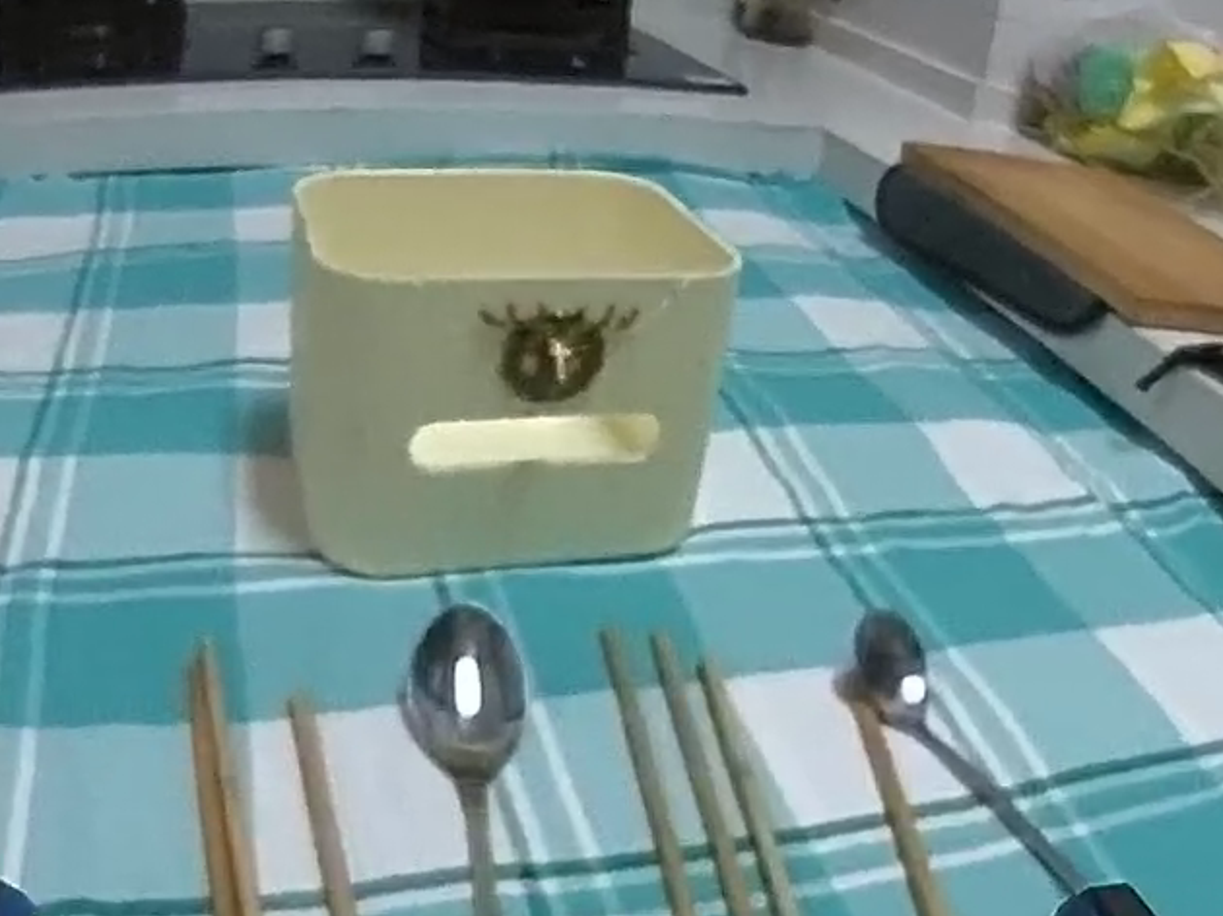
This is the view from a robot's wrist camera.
> Along the viewing direction, how far away is the large spoon at column 466, row 680?
Roughly 38.5 cm.
> Along the viewing direction, how far away is the cream plastic utensil box at column 509, row 348?
Roughly 41.7 cm.
> Set the gripper width for the cream plastic utensil box at column 509, row 348: how wide is it?
Best guess: 16.1 cm.
> Length of the straight line joining the large spoon at column 466, row 680 and the cream plastic utensil box at column 509, row 348?
My estimate is 11.8 cm.
